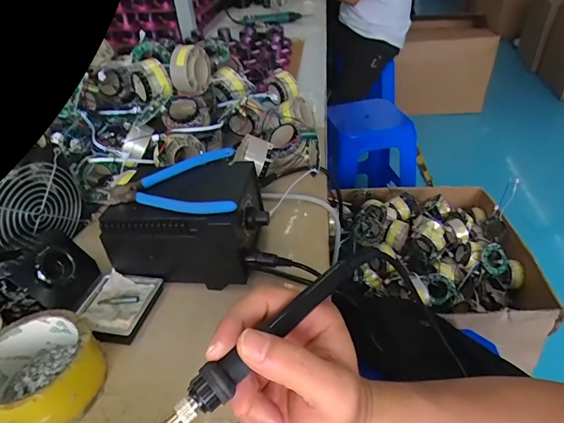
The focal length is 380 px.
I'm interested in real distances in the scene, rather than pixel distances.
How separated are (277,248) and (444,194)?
0.752m

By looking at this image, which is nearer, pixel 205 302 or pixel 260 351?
pixel 260 351

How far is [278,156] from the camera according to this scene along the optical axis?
22.06 inches

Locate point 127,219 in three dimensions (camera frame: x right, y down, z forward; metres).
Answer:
(-0.146, 0.007, 0.363)

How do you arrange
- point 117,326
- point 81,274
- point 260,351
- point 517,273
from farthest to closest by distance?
point 517,273, point 81,274, point 117,326, point 260,351

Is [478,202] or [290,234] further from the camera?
[478,202]

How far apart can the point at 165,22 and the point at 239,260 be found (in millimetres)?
1170

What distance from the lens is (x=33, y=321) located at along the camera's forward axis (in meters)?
0.329

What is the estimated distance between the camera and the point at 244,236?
0.393m

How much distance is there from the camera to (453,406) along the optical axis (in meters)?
0.272

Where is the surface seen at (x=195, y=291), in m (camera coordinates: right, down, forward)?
(-0.089, 0.083, 0.394)

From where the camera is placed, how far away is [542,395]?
0.300m

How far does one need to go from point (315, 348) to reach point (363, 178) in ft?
5.362

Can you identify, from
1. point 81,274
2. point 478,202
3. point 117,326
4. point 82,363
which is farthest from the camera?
point 478,202

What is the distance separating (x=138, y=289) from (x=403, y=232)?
0.640 m

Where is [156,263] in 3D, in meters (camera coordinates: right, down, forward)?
(-0.125, 0.051, 0.382)

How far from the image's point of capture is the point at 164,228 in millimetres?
357

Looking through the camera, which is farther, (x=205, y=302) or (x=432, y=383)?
(x=205, y=302)

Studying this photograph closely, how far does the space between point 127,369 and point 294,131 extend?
36.9 centimetres

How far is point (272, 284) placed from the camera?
0.395 m

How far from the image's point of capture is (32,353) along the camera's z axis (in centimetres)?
34.2

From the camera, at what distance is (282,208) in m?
0.495

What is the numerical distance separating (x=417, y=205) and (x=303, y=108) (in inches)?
22.08
